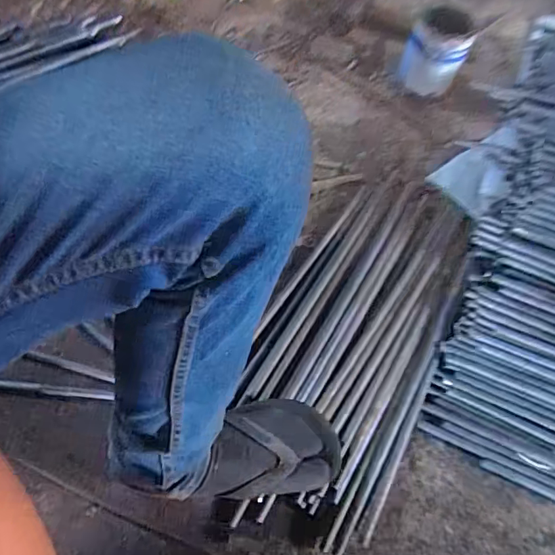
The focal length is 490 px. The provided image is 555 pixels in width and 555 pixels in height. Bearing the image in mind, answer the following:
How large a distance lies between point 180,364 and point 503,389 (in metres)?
0.474

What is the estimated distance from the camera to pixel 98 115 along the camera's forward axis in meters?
0.233

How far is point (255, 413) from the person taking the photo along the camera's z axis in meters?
0.595

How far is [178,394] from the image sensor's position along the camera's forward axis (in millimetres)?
398

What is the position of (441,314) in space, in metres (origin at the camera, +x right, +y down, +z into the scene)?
(0.234, 0.053, 0.696)

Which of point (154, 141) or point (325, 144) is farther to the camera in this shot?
point (325, 144)

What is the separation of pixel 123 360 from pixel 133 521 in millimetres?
298

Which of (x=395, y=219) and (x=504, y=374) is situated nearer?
(x=504, y=374)

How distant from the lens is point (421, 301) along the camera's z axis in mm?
711

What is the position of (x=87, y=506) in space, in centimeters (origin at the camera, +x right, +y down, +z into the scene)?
(-22.6, 27.4, 58.5)

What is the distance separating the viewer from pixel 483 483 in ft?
1.980

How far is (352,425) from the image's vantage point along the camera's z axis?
2.033 feet

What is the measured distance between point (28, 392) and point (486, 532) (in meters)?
0.606

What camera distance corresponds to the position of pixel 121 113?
9.19 inches

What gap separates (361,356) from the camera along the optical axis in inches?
26.34

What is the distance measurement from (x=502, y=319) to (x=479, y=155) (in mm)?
345

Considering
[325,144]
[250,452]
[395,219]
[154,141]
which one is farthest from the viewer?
[325,144]

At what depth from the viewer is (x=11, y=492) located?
0.271 metres

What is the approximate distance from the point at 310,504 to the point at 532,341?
1.195ft

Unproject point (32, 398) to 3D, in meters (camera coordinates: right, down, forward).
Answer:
(-0.324, 0.160, 0.651)

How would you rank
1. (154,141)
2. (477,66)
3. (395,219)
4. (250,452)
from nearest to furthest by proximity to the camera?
(154,141) → (250,452) → (395,219) → (477,66)

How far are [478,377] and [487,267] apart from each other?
161mm

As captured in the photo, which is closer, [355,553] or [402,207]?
[355,553]
